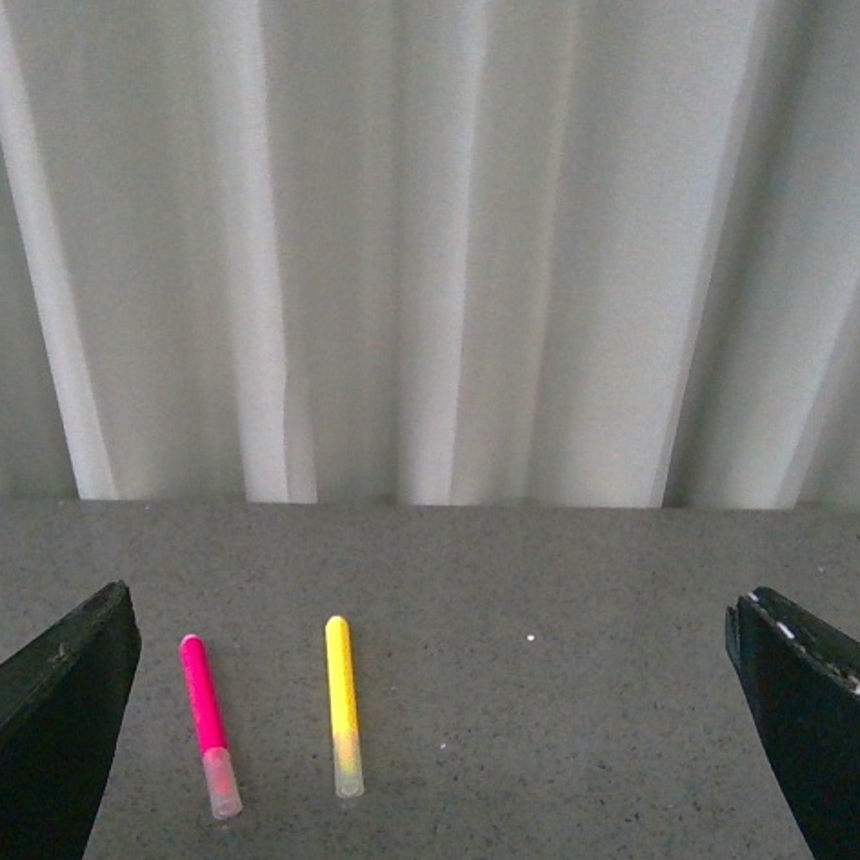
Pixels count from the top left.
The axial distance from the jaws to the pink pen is 231mm.
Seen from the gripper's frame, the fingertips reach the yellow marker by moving 24mm left, 280mm down and 253mm forward.
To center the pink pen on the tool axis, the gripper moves 107mm left and 283mm down.
